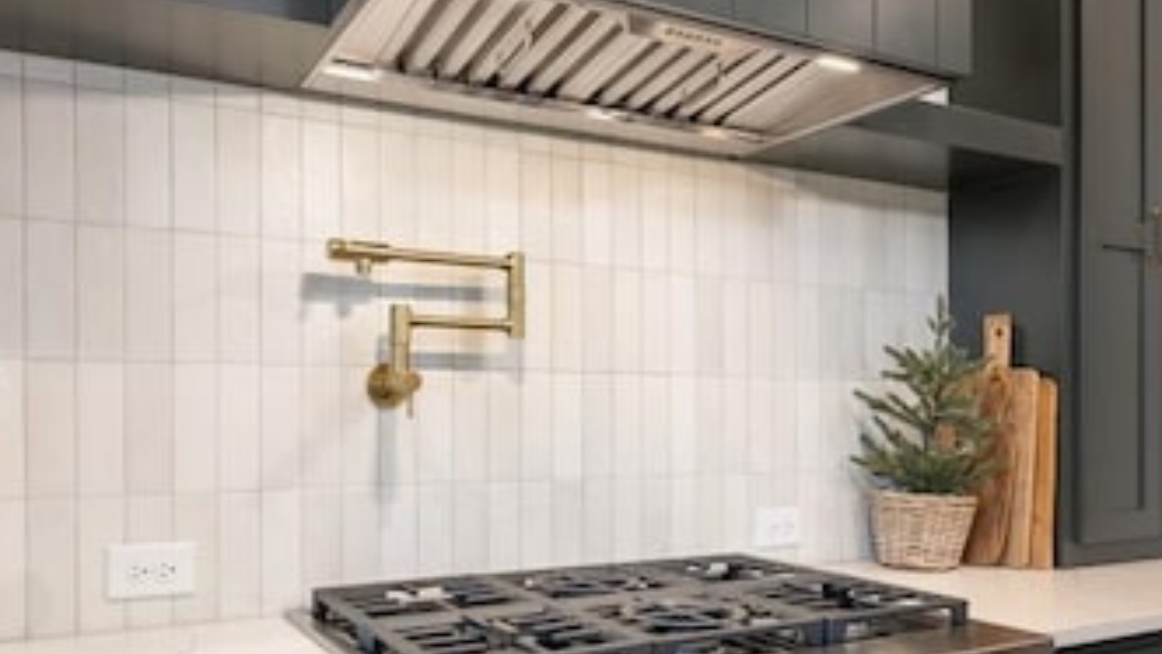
Query: What's the 3D distance the stainless steel range hood at pixel [586, 61] to the spot at [323, 159]?
A: 2.3ft
B: 1.4ft
Result: B
Query: Depth reading at the stainless steel range hood at pixel [586, 61]?
A: 11.1ft
B: 6.1ft
Result: B
Query: Distance of the spot at [754, 327] from the lens?
A: 4.1ft
B: 7.8ft
C: 14.8ft
D: 2.2ft
Result: B
Query: Any idea how far the spot at [71, 368] is from the spot at [554, 257]?
A: 2.7ft
B: 0.8ft
C: 0.4ft
D: 1.4ft
Result: A
Query: I'm trying to figure out how much farther back the spot at [554, 257] is than the spot at [71, 368]. Any idea?
A: 3.5ft
B: 2.1ft
C: 1.3ft
D: 5.8ft
Result: C
Query: Where along the depth axis is the spot at [323, 159], counting from the camera?
A: 3.4ft
B: 6.3ft
Result: B
